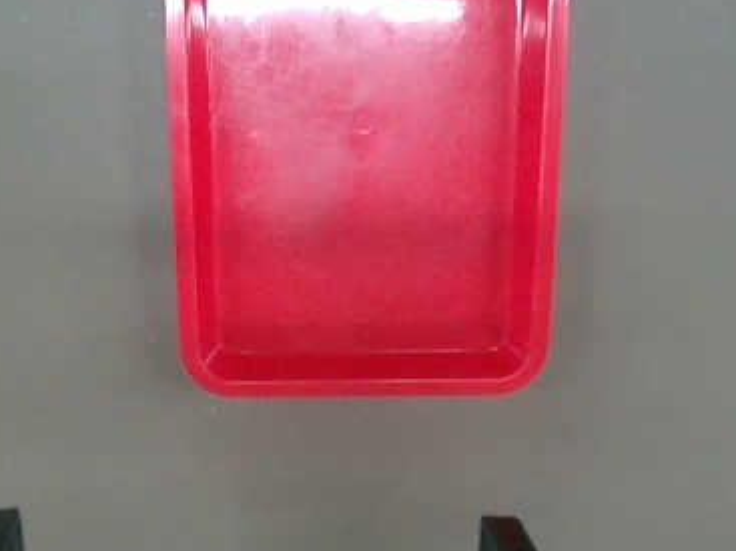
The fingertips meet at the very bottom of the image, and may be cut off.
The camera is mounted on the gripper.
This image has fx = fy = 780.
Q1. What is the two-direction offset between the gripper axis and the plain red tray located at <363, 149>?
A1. right 5.3 cm, then up 8.5 cm

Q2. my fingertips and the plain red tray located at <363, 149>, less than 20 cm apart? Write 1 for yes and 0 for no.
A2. 0

